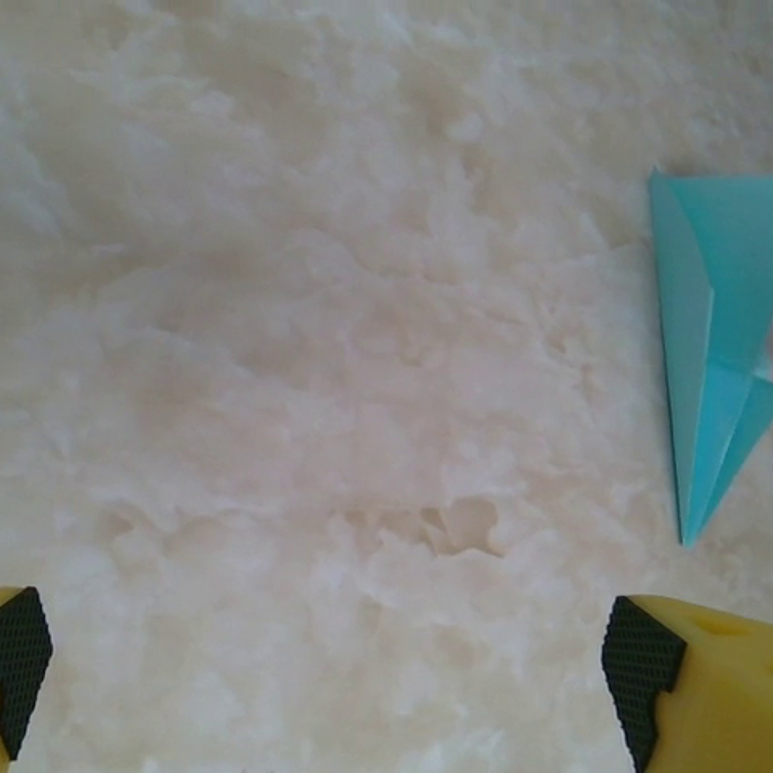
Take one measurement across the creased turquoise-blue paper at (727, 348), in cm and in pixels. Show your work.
Actual size ~ 17.3 cm
Edge pixels: (722, 498), (734, 177)
Size in pixels = sqrt((734 - 722)**2 + (498 - 177)**2) = 321 px
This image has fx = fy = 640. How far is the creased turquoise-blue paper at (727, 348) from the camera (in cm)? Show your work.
Distance = focal length * actual size / size in pixels = 640 * 17.3 / 321 = 34.5 cm
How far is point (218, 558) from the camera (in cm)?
24.3
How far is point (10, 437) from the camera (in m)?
0.226
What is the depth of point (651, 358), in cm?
34.7
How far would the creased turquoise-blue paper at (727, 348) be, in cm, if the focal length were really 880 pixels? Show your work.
Distance = focal length * actual size / size in pixels = 880 * 17.3 / 321 = 47.4 cm
